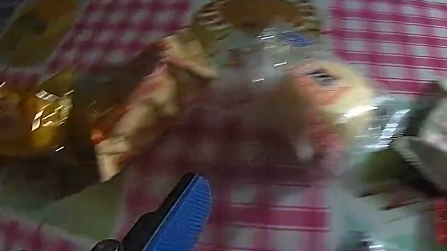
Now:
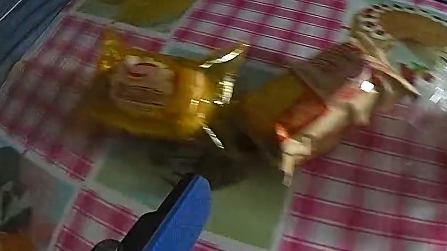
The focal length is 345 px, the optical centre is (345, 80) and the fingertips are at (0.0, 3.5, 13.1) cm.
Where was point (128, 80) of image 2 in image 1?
out of view
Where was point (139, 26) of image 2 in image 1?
[24, 66]
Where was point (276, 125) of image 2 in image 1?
[92, 130]
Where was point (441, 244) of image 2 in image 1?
[266, 227]
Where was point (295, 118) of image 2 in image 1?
[108, 121]
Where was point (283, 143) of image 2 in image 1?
[98, 145]
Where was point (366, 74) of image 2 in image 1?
[159, 68]
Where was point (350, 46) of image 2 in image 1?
[155, 44]
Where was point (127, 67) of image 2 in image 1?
out of view
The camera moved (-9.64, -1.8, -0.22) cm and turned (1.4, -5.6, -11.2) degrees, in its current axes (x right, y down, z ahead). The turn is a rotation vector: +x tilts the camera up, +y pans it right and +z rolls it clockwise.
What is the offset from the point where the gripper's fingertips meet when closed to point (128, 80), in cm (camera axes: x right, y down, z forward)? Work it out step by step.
Match in image 1: out of view, so can't triangulate
Depth ≈ 15.7 cm
Right of the camera ≈ -11.5 cm
Down from the camera ≈ 0.0 cm
Offset = (right, down, depth) - fingertips = (-11.5, 0.0, 15.7) - (0.0, 3.5, 13.1) = (-11.5, -3.5, 2.6) cm
Would the fingertips close on that exact spot? no
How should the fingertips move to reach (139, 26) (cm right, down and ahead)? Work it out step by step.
Match in image 1: (24, 66)
Lens distortion: too large to triangulate
Depth ≈ 23.9 cm
Right of the camera ≈ -16.5 cm
Down from the camera ≈ -4.4 cm
Offset = (right, down, depth) - fingertips = (-16.5, -4.4, 23.9) - (0.0, 3.5, 13.1) = (-16.5, -7.9, 10.8) cm
Would the fingertips close on that exact spot? no
